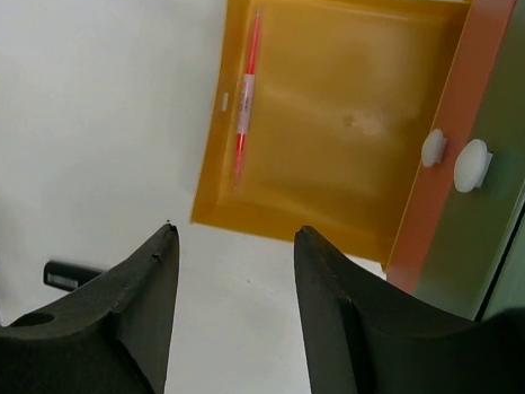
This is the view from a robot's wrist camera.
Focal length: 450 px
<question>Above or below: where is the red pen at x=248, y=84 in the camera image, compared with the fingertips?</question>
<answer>above</answer>
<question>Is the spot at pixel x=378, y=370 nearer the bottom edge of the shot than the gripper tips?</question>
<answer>yes</answer>
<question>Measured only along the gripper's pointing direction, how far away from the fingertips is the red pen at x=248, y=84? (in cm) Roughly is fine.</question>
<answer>21</answer>
